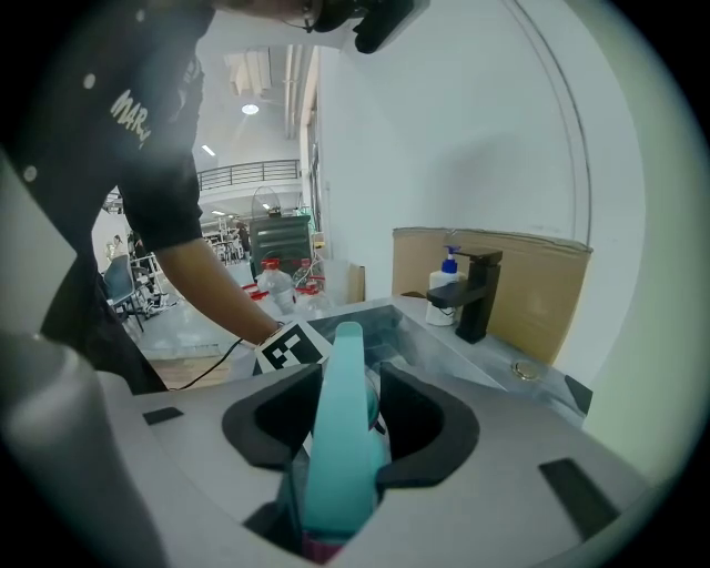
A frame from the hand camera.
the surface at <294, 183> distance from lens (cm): 510
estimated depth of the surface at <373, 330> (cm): 48
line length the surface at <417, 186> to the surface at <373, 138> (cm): 49
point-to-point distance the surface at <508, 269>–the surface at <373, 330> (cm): 38
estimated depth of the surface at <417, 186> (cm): 52
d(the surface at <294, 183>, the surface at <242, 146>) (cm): 215
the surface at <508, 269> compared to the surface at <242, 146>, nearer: surface at <508, 269>
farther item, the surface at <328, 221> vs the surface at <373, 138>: surface at <328, 221>
